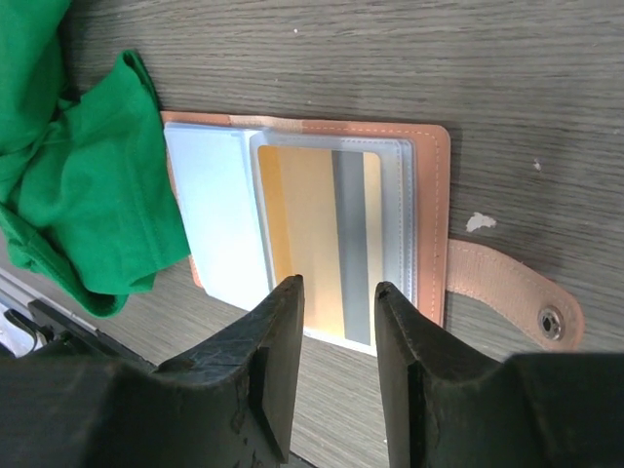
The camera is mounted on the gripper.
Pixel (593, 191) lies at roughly 5 inches from the camera.
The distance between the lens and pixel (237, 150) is 7 inches.
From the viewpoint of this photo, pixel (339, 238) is 7 inches away.
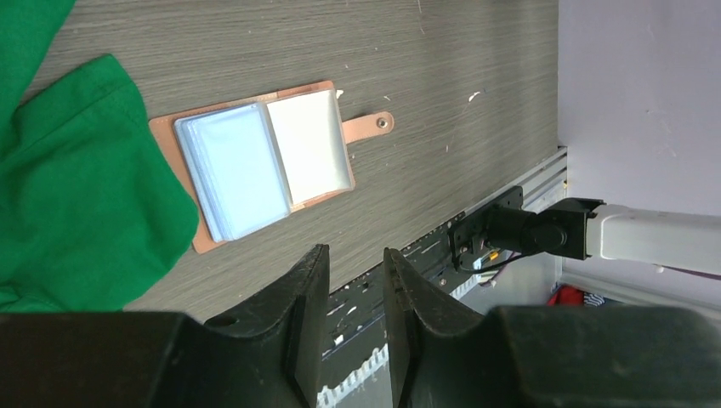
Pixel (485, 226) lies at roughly 21 inches from the camera.
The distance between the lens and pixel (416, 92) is 17 inches.
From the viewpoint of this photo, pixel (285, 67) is 12 inches away.
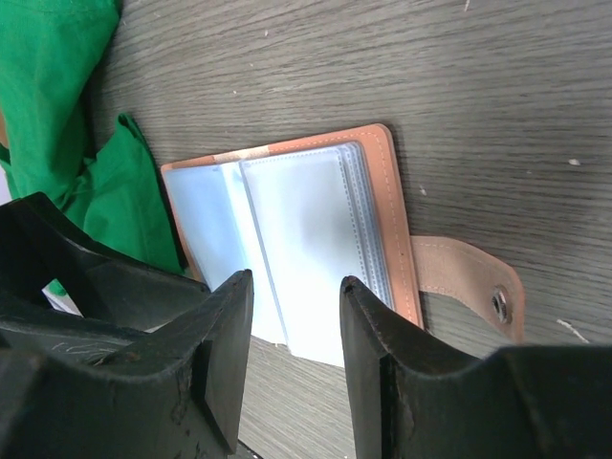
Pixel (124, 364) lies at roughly 3 inches from the camera.
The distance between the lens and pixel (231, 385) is 4 inches.
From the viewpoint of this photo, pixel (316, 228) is 7 inches away.
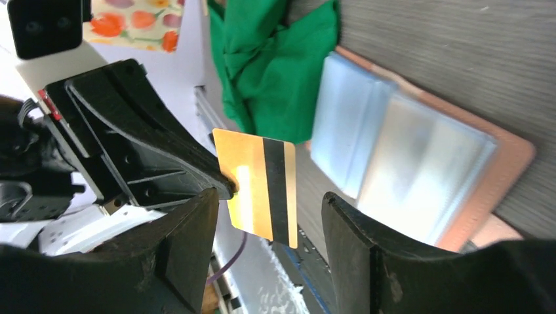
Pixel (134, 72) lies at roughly 8 inches from the camera.
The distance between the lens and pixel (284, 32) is 10 inches.
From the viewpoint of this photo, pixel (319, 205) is 11 inches away.
